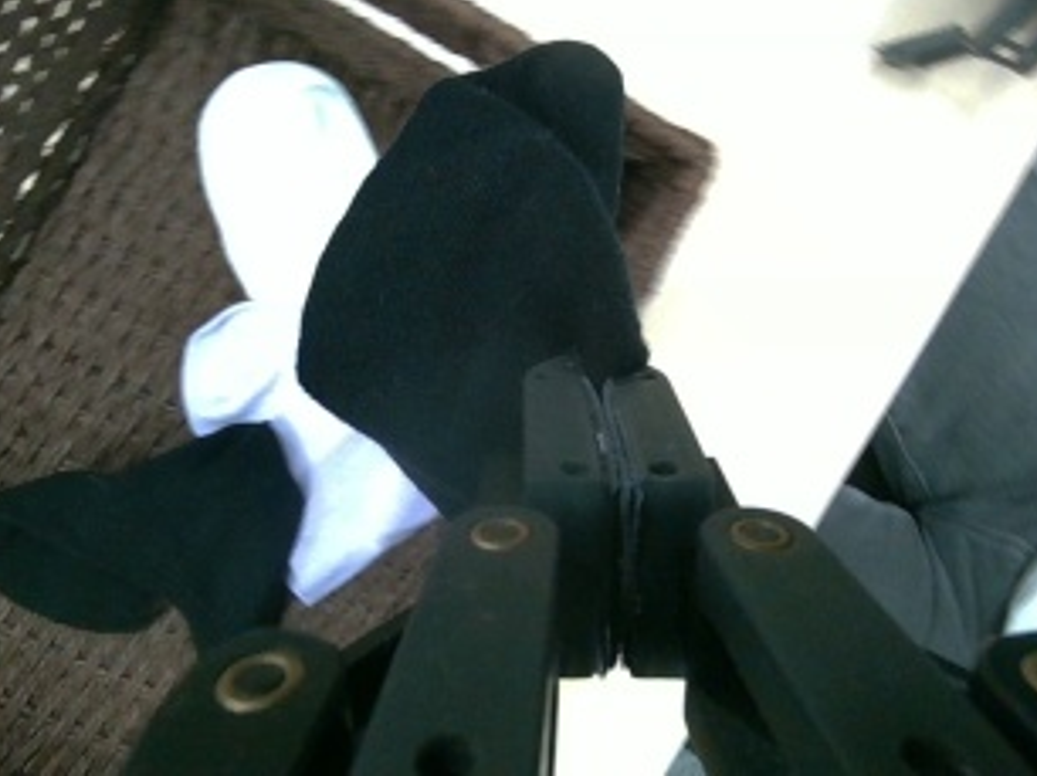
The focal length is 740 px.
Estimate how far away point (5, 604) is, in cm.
34.5
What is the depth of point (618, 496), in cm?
8.5
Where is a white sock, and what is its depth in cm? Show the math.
Position in the image: (276, 218)
Edges: (245, 69), (331, 591)
Span in the image = √((331 - 245)² + (591 - 69)²) = 529 px
Real span ≈ 24.8 cm
Distance from the camera = focal length · real span / span in the image = 740 · 24.8 / 529 = 34.7 cm
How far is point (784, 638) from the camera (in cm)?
5.7
